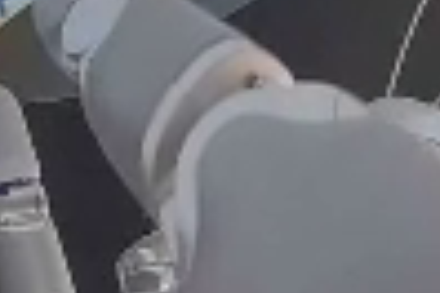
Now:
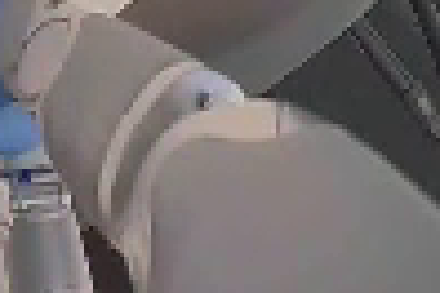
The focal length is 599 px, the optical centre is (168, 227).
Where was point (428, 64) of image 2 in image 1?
out of view
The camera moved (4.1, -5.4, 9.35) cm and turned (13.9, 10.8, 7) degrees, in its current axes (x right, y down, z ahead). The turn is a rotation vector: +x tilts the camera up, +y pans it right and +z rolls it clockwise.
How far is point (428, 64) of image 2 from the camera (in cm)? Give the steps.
Match in image 1: out of view, so can't triangulate
Depth by eye ~ 68.9 cm
